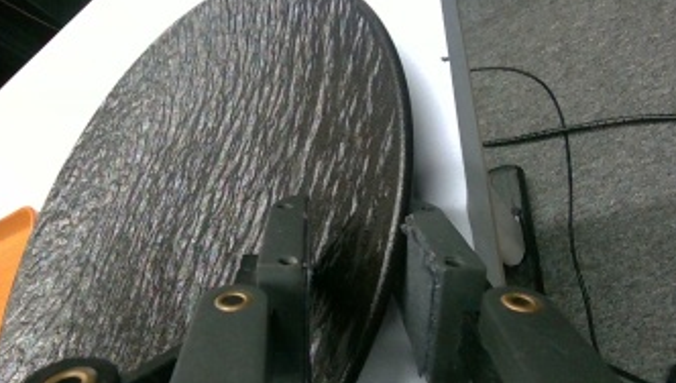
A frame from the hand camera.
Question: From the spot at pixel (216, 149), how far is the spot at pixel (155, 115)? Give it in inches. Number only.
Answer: 2.1

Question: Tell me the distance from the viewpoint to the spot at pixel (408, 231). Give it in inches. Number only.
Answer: 3.5

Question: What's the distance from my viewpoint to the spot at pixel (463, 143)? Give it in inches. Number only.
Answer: 4.8

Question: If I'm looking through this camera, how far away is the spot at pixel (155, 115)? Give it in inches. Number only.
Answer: 7.8

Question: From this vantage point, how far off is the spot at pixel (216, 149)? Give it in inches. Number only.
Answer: 6.6

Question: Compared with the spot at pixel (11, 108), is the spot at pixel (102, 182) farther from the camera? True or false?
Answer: False

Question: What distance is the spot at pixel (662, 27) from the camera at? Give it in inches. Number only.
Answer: 30.6

